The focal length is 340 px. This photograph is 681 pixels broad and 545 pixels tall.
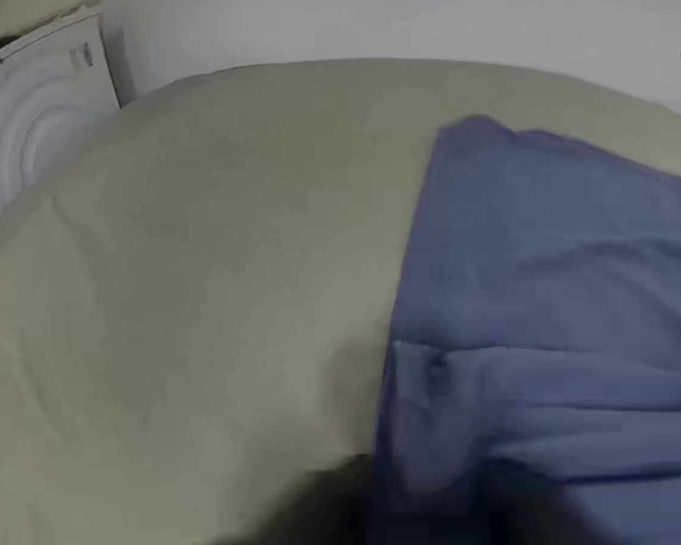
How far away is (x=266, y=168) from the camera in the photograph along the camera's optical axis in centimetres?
27.8

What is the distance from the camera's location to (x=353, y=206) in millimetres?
223

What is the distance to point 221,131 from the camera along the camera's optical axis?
1.246 feet

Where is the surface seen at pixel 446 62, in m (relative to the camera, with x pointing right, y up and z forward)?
(0.204, 0.483, 0.661)

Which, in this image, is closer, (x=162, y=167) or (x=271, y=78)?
(x=162, y=167)

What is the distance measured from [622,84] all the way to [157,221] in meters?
1.026

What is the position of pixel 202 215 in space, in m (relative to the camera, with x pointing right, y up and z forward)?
(-0.103, 0.043, 0.243)

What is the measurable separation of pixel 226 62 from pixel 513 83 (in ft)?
2.514

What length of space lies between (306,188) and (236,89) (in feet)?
1.572

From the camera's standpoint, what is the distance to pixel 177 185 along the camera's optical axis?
28.9cm

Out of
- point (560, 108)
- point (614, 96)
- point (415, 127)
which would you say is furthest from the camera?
point (614, 96)

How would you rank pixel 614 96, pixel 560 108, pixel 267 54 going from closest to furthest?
pixel 560 108
pixel 614 96
pixel 267 54

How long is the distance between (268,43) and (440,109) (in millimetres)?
688

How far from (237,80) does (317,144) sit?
524 mm

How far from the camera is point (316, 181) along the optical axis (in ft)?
0.817

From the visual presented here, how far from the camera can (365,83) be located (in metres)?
0.483

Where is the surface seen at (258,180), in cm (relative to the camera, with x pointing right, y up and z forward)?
(-6.6, 7.2, 26.3)

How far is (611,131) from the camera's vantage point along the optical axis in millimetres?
323

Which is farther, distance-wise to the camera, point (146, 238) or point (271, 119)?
point (271, 119)

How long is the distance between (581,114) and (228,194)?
1.488 feet

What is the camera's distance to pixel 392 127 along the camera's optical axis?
317 millimetres

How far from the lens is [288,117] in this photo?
0.379m

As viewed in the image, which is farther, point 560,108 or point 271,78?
point 271,78
